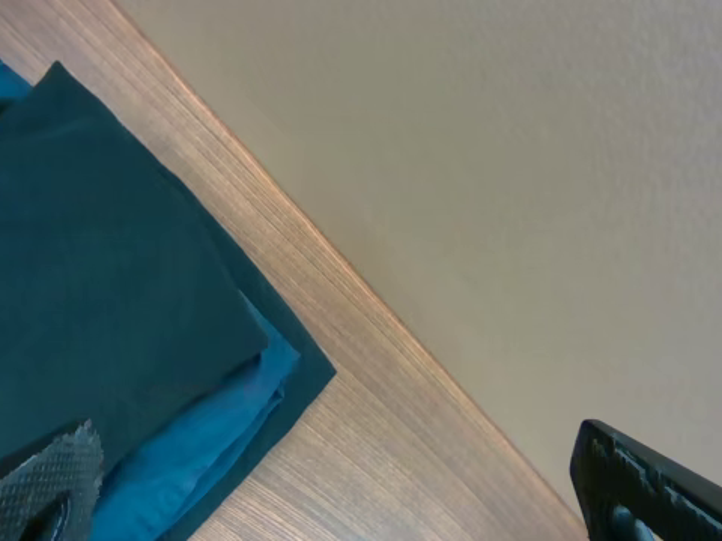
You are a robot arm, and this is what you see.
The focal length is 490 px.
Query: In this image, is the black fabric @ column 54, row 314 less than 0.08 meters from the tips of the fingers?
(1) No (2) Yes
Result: 1
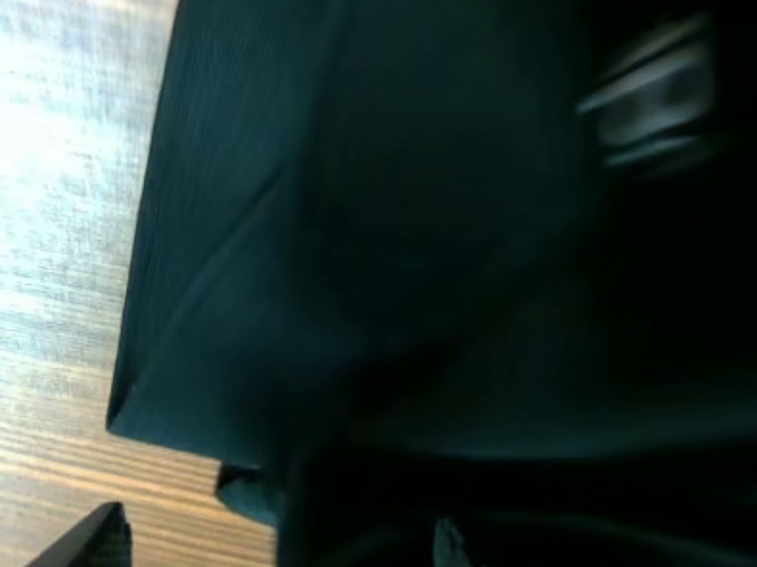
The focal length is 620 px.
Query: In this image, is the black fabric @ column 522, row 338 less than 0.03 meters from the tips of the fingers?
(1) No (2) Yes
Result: 1
